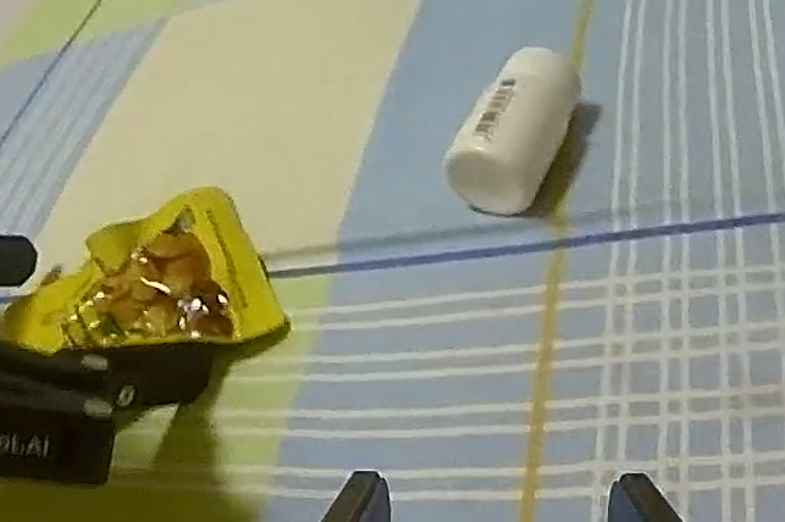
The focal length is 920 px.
Which direction would be a mistaken instruction for sliding from the white pill bottle at column 514, row 129 over to the packet at column 172, row 276 in this image, left or right?
(a) right
(b) left
a

Which thirds line could the white pill bottle at column 514, row 129 reach without crossing the centre of the frame: right or left?
(a) left
(b) right
b

Which side of the photo, top or bottom, should a crop start from so that the packet at column 172, row 276 disappears before the white pill bottle at column 514, row 129?
(a) bottom
(b) top
a

